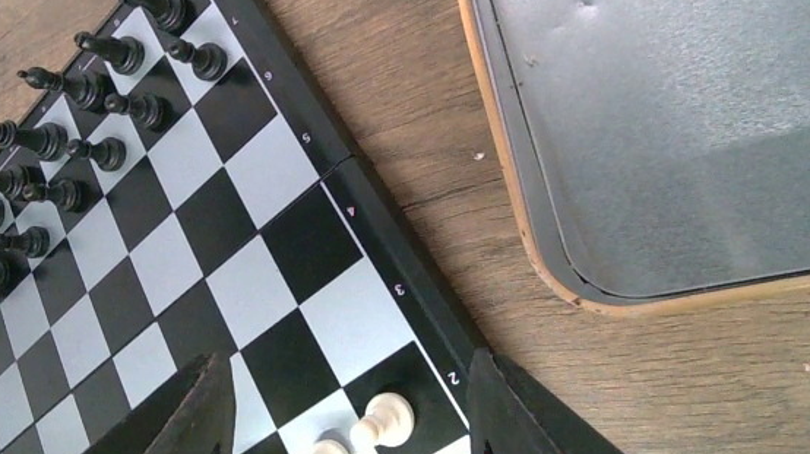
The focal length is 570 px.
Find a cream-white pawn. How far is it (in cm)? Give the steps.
Position in the image: (388, 424)
Opposite edges: (356, 421), (415, 418)
Span in the image = √((415 − 356)² + (421 − 418)²) = 59 px
Physical span ≈ 1.9 cm
Depth = focal length × physical span / span in the image = 570 × 1.9 / 59 = 18.4 cm
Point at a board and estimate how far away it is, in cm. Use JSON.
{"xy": [247, 240], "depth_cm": 21.7}
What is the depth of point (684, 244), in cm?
15.9
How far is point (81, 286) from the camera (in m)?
0.261
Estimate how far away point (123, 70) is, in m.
0.257
